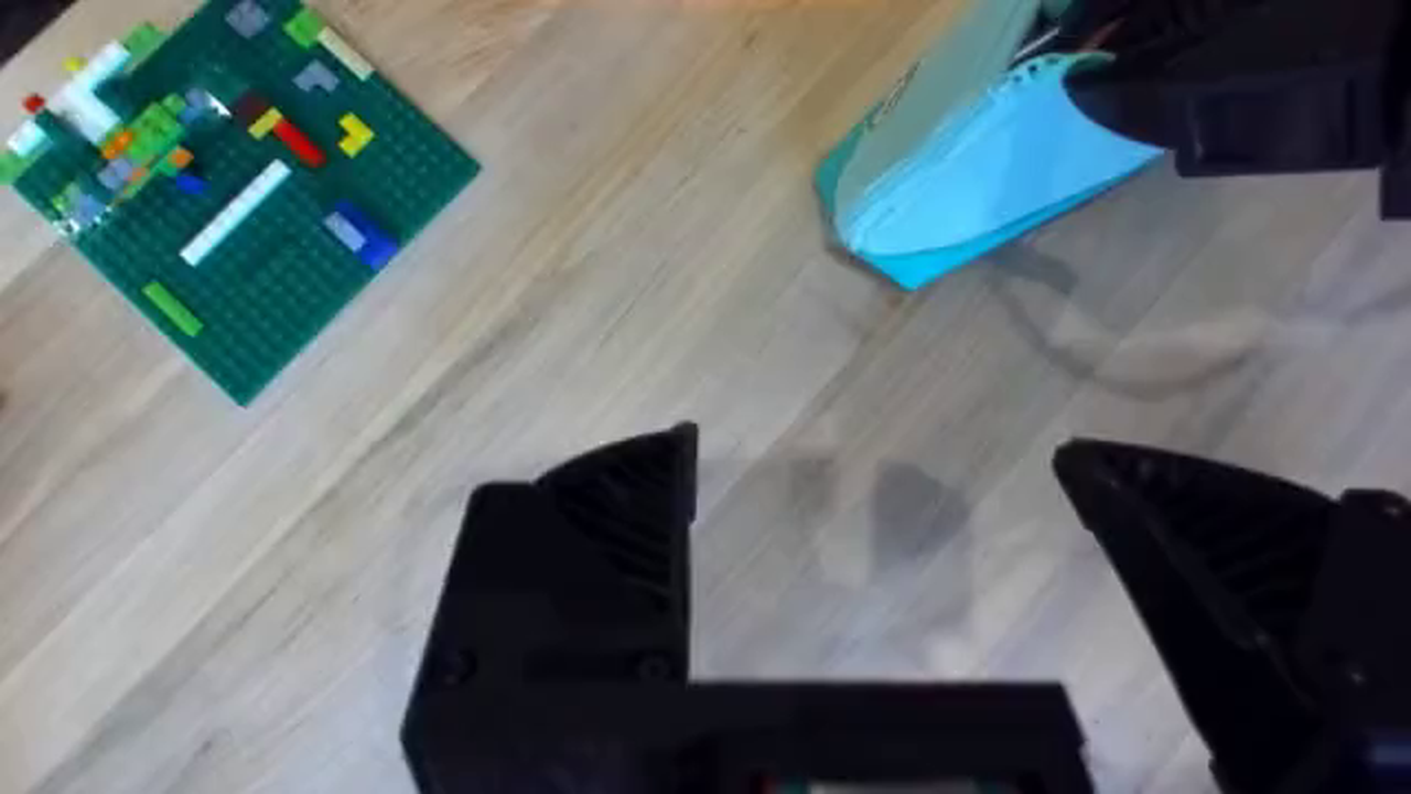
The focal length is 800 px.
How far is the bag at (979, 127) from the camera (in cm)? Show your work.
Real size ≈ 12.4 cm
Endpoints: (827, 212), (1108, 56)
Size in pixels = √((1108 − 827)² + (212 − 56)²) = 321 px
Distance from the camera = focal length × real size ÷ size in pixels = 800 × 12.4 ÷ 321 = 30.9 cm
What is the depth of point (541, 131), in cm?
40.3
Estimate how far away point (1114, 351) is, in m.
0.391
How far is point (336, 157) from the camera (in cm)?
39.3
